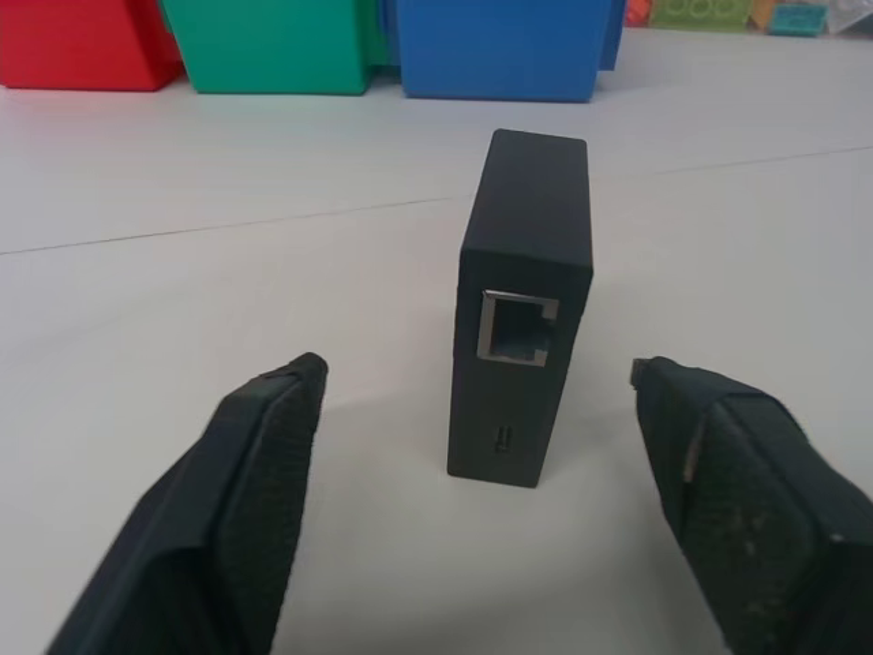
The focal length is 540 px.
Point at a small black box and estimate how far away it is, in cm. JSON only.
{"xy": [525, 272], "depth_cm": 8.4}
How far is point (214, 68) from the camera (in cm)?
30.5
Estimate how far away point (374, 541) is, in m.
0.103
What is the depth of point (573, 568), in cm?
9.7
